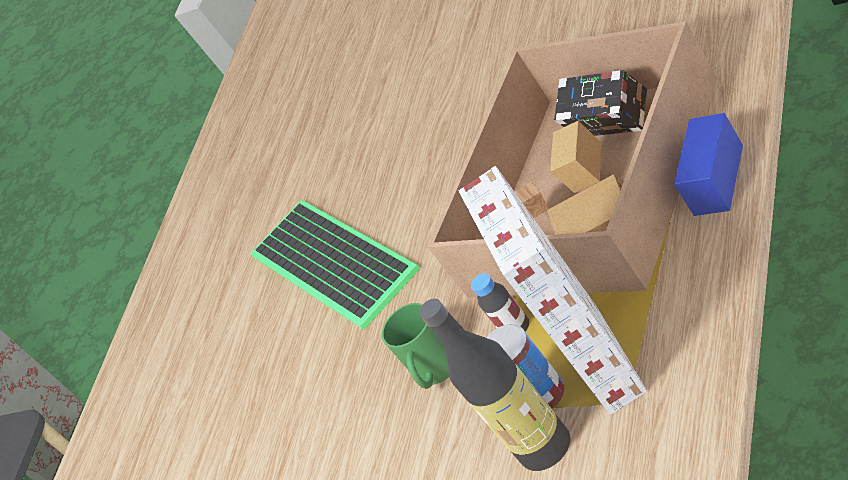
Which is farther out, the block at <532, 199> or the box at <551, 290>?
the block
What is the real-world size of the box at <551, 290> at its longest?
~35cm
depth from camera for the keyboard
~244cm
